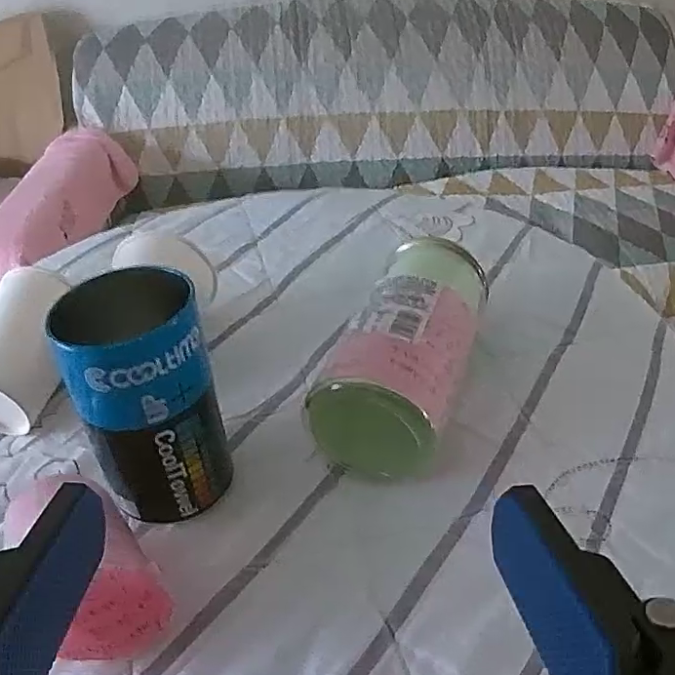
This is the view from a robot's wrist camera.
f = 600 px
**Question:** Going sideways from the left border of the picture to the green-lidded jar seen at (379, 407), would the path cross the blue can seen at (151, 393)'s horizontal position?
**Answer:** yes

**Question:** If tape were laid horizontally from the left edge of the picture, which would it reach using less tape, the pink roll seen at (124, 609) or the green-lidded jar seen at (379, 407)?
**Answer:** the pink roll

